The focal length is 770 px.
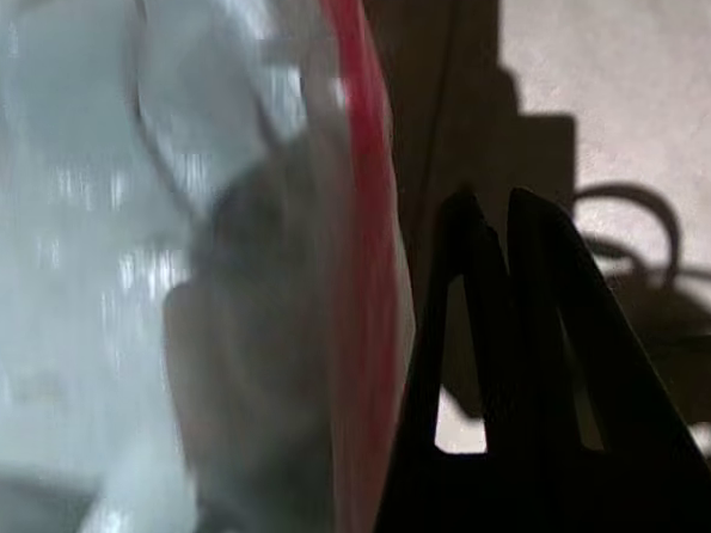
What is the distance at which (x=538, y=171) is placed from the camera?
398 mm

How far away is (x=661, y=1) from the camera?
1.227 ft

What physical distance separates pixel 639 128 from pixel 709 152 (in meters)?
0.039

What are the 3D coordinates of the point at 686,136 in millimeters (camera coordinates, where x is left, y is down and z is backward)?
(-173, -68, -384)

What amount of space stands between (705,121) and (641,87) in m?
0.038

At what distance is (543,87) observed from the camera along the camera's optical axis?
0.389 m

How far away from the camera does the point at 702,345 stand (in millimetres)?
401

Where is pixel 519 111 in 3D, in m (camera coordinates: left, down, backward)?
(-0.085, -0.081, -0.393)

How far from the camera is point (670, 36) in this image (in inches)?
14.82

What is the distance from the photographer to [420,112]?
1.312ft

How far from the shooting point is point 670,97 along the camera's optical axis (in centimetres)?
38.2

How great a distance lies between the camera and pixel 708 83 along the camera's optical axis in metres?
0.378

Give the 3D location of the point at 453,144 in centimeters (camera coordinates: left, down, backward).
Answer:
(-5.2, -6.4, -40.1)

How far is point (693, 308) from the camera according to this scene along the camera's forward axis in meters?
0.399
